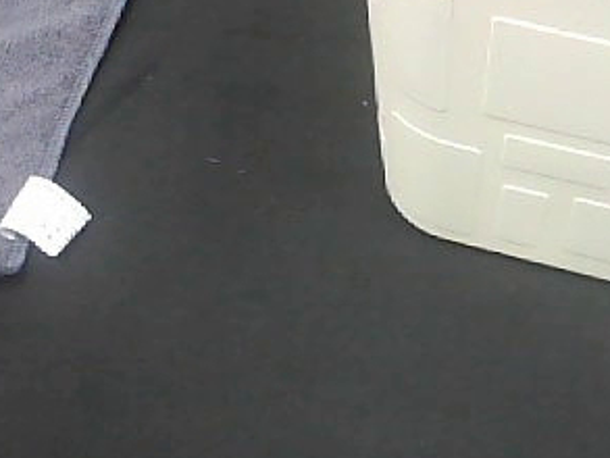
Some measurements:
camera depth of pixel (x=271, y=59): 44.9 centimeters
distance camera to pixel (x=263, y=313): 37.4 centimeters
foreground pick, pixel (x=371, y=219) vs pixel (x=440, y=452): pixel (x=440, y=452)
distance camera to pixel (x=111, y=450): 34.7 centimeters
